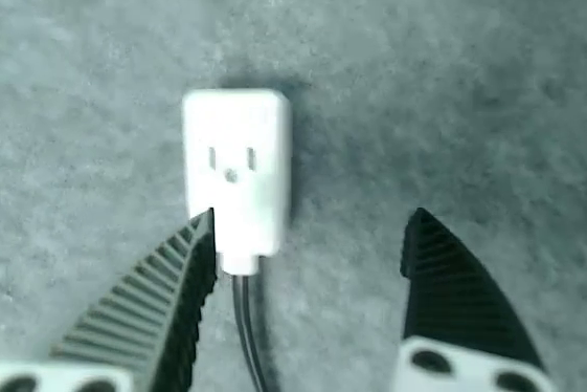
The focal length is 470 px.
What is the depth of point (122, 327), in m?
0.084
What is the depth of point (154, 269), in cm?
9.8
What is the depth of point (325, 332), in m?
0.153
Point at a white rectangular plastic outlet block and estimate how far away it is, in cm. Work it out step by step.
Location: (236, 129)
Opposite edges: (237, 89), (237, 274)
Apparent size = 274 − 89 = 185 px
Physical size ≈ 5.9 cm
Depth = focal length × physical size / apparent size = 470 × 5.9 / 185 = 15.0 cm
